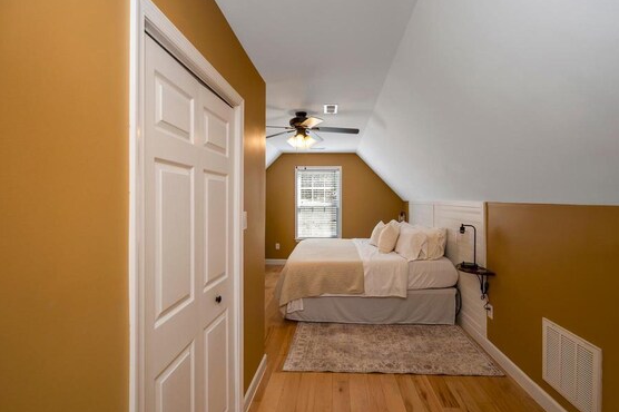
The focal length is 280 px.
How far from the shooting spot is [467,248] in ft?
10.2

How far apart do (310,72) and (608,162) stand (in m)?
2.04

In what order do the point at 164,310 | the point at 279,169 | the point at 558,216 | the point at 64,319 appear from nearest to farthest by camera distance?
the point at 64,319 → the point at 164,310 → the point at 558,216 → the point at 279,169

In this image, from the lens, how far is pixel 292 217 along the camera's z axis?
6.45 meters

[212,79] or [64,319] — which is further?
[212,79]

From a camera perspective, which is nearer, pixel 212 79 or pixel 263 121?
pixel 212 79

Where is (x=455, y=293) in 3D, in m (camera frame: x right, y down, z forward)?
(1.73, 1.04, 3.21)

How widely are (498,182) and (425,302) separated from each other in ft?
5.32

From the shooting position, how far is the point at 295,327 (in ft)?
10.5

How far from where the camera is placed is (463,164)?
2.61 m

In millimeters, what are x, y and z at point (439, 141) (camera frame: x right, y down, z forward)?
(1273, -620, 2712)

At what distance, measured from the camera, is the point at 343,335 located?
2960mm

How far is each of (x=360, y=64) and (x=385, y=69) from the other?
25 centimetres

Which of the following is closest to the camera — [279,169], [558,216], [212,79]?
[212,79]

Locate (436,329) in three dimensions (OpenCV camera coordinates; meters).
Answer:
(1.45, 1.40, 3.08)

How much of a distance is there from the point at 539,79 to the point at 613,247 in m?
1.00

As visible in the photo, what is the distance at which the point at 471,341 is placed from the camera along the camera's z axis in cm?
279

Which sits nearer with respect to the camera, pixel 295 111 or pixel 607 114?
pixel 607 114

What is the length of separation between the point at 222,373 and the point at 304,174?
16.9 ft

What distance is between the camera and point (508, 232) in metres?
2.37

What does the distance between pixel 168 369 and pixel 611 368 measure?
2.21 metres

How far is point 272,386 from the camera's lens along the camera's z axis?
216 centimetres

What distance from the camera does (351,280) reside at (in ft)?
10.7
